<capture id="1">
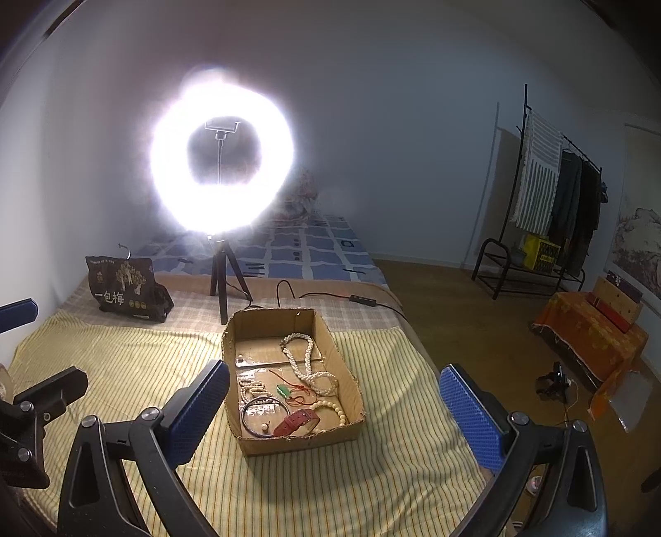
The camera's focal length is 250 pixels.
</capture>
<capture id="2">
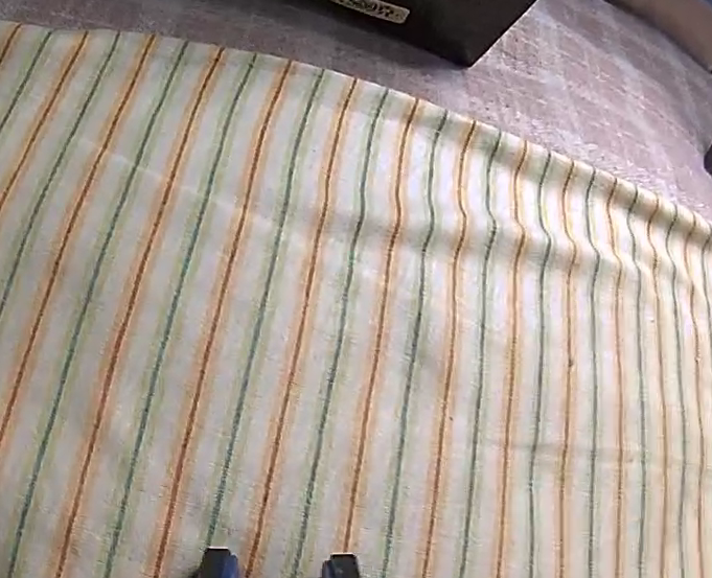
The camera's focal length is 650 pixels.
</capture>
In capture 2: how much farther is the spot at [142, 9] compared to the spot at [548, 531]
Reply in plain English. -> Approximately 3.6 cm.
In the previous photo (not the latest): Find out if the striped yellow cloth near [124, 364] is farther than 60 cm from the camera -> No
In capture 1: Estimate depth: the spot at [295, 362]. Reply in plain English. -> Around 43.6 cm.
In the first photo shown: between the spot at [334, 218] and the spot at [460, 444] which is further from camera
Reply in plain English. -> Probably the spot at [334, 218].
